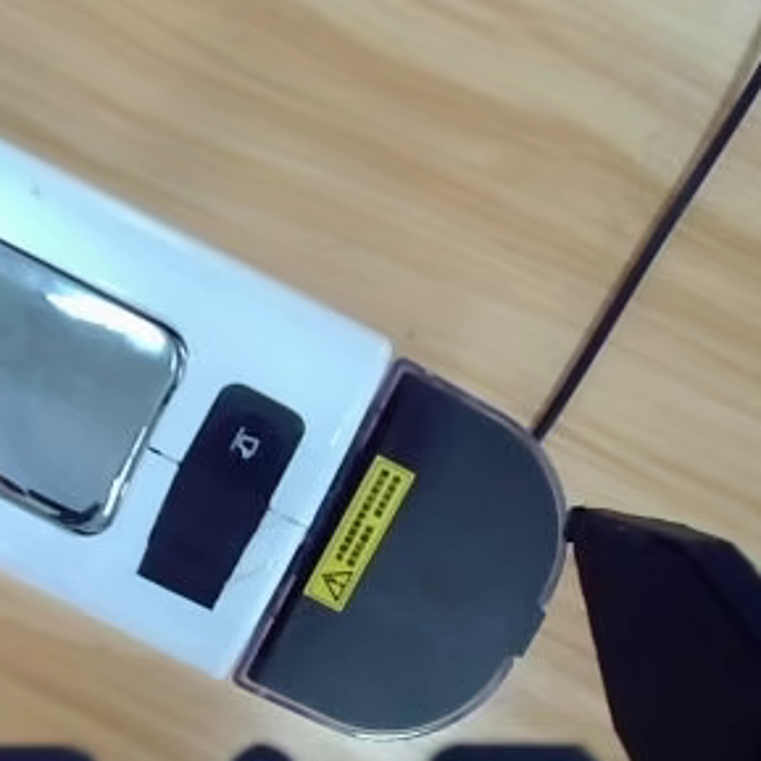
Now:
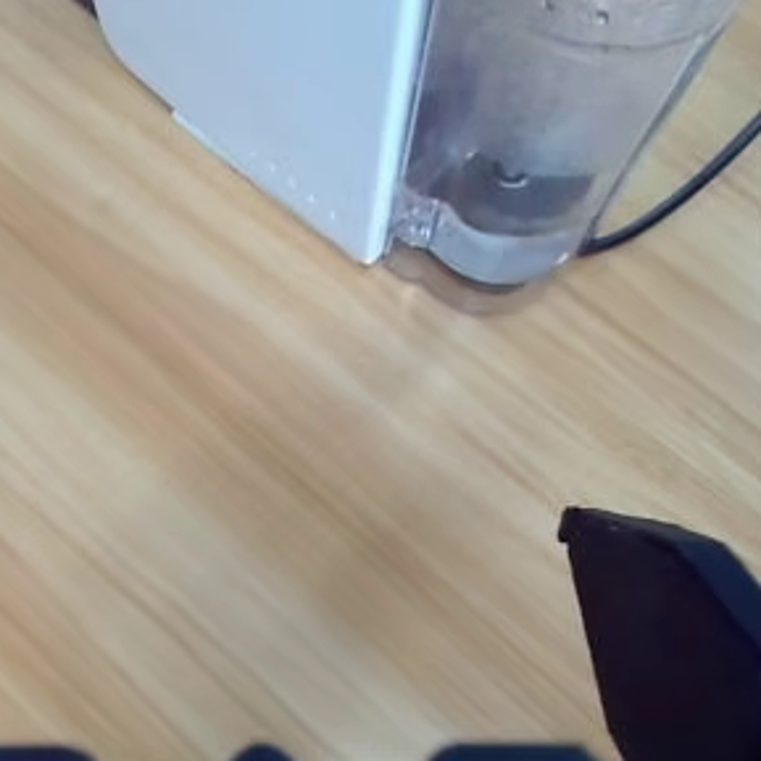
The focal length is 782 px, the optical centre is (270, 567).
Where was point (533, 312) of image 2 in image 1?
hidden
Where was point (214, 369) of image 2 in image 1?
[149, 720]
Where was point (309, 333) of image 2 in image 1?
hidden
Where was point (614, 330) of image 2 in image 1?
hidden
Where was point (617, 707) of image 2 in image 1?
on the gripper
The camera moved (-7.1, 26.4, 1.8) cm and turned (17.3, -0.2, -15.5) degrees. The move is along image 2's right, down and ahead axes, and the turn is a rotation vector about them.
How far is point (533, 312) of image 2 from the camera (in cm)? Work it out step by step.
Same point in image 1: hidden, so can't triangulate
Estimated depth ≈ 34.9 cm
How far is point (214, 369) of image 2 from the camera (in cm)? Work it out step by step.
Same point in image 1: (149, 720)
Lens distortion: small
Without the rotation = (149, 720) rotated by (-17.3, 0.2, 15.5) degrees = (65, 942)
Disparity in y = 942 - 369 = 573 px
Pixels from centre = 942 - 567 = 375 px
Depth = (focal length × move down - pixels from centre × move ahead) / disparity = (782 × 26.4 - 375 × 1.8) / 573 = (20644.8 - 675) / 573 = 19969.8 / 573 = 34.9 cm
